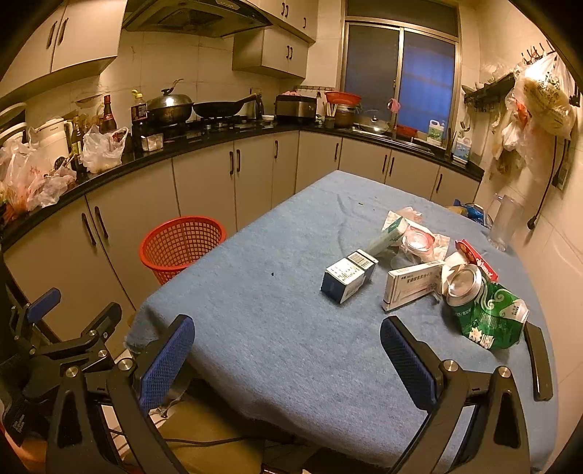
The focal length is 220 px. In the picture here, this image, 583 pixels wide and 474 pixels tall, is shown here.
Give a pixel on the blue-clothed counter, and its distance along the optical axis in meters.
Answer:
[277, 328], 0.233 meters

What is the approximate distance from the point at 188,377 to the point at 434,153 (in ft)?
6.405

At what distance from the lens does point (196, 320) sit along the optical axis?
0.753ft

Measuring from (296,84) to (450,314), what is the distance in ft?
7.918

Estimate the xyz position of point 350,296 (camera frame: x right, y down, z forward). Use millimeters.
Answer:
(82, 59, 280)

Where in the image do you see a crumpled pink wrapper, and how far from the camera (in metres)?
(423,243), 0.331 metres

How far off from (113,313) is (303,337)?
0.188 m

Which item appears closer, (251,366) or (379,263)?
(251,366)

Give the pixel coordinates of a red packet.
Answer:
(477,261)

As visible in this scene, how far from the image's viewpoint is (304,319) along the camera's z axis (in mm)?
246

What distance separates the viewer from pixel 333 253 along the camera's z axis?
35.2 centimetres

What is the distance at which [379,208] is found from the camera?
52.1cm

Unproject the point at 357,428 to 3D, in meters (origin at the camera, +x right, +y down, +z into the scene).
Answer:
(0.062, 0.156, 0.143)

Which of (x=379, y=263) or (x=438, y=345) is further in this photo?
(x=379, y=263)

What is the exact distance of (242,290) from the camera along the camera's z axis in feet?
0.899

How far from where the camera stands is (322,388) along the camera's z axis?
178mm

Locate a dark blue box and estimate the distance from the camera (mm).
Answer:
[348,277], 258 mm

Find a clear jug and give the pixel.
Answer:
(505, 222)

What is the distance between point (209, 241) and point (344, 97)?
1.770 meters

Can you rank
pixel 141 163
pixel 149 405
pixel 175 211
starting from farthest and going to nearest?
pixel 175 211, pixel 141 163, pixel 149 405

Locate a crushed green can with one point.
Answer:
[486, 310]

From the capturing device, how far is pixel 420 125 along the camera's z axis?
61.98 inches

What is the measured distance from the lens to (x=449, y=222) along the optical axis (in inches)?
20.15
